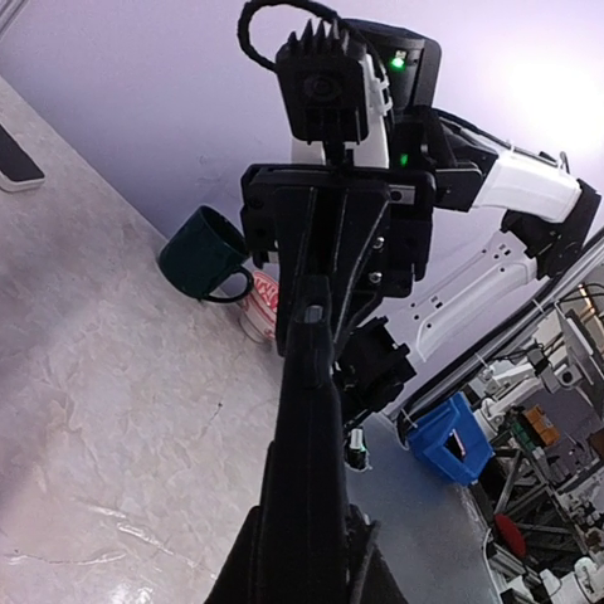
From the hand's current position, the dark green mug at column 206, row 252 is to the left.
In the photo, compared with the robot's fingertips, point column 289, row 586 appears lower.
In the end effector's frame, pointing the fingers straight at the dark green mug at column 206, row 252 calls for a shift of 102mm left and 84mm down.
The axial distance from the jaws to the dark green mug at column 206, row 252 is 423mm.
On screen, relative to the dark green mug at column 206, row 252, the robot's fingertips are lower.
